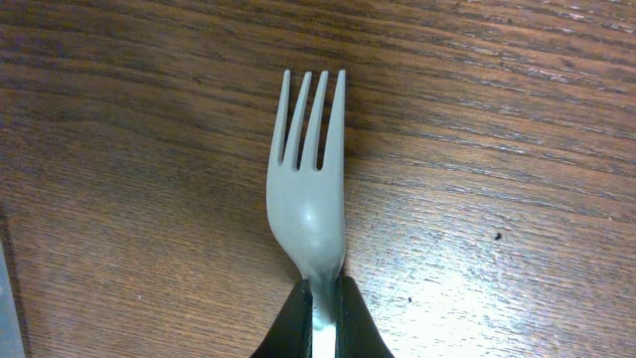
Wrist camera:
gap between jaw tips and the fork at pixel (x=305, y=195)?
~31 millimeters
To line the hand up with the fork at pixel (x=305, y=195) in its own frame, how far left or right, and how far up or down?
3 millimeters to the left, 29 millimeters up
